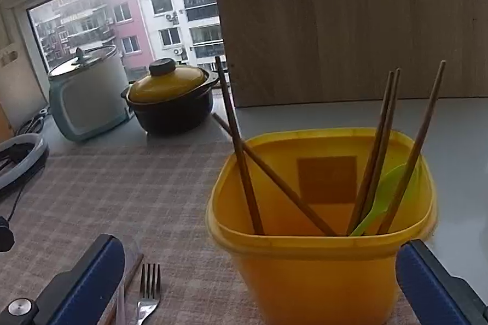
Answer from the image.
the yellow-lidded pot near (167, 80) max extent ... 0.134 m.
3D dist the yellow-lidded pot near (167, 80) to the fork near (149, 284) ... 0.365 m.
more distant: the yellow plastic tub or the yellow-lidded pot near (167, 80) ... The yellow-lidded pot.
range to the fork ... 0.311 m.
